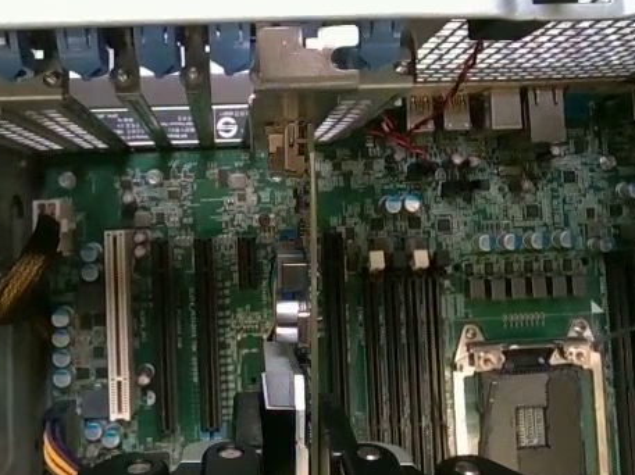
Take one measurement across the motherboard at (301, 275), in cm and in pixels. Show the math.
Physical span: about 27.0 cm
Endpoints: (67, 255), (608, 303)
Span in pixels = sqrt((608 - 67)^2 + (303 - 255)^2) = 543 px
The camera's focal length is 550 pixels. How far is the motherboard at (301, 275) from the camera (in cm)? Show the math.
Distance from the camera = focal length * physical span / span in pixels = 550 * 27.0 / 543 = 27.3 cm
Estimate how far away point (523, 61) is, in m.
0.21
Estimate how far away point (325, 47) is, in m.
0.15
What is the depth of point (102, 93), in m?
0.17
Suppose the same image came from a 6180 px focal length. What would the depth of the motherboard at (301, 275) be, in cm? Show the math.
Distance from the camera = focal length * physical span / span in pixels = 6180 * 27.0 / 543 = 307.3 cm
